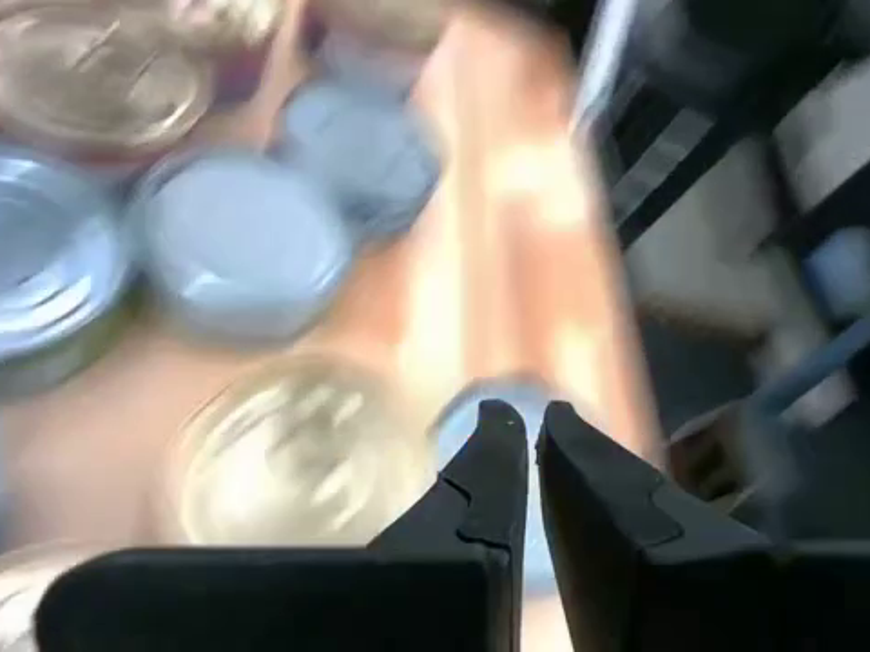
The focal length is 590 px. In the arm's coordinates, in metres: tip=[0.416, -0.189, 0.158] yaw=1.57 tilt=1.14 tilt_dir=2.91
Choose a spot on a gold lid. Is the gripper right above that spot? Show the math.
Gold lid: pixel (296, 460)
Spot straight below the gripper: (354, 599)
Offset right in the picture ≈ -0.028 m
Offset up in the picture ≈ 0.035 m
Picture right, in the arm's axes = (cos(yaw), sin(yaw)) = (cos(1.57), sin(1.57)) = (0.001, 1.000)
Picture up, in the arm's axes = (-sin(yaw), cos(yaw)) = (-1.000, 0.001)
Move = offset right * picture right + offset up * picture up = -0.028 * (0.001, 1.000) + 0.035 * (-1.000, 0.001) = (-0.035, -0.028) m
Target = tip + move = (0.416, -0.189) + (-0.035, -0.028) = (0.381, -0.217) m
Length of the move = sqrt((-0.035)^2 + (-0.028)^2) = 0.045 m
Lined up (within 0.02 m)? 0.045 >= 0.02, so no
